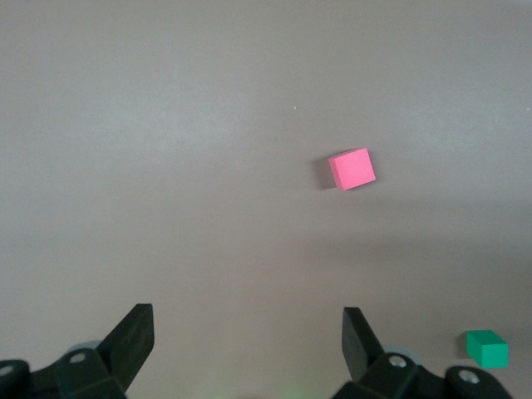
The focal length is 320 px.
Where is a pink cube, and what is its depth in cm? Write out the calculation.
Pixel: (352, 168)
Endpoints: (333, 175), (371, 163)
Size in pixels = √((371 − 333)² + (175 − 163)²) = 40 px
True size ≈ 6.7 cm
Distance from the camera = focal length × true size ÷ size in pixels = 320 × 6.7 ÷ 40 = 53.6 cm
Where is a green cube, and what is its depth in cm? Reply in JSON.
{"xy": [486, 347], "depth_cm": 61.4}
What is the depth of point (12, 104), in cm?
61.8
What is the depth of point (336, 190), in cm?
62.8
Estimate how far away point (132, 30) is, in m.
0.593
